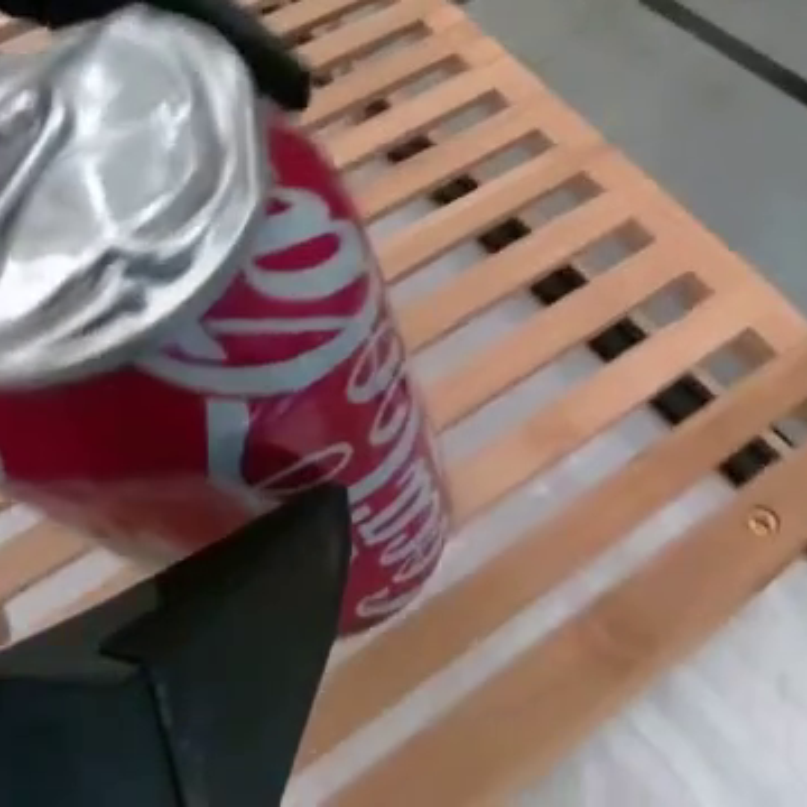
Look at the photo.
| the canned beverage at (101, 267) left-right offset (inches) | left by 2.1 |
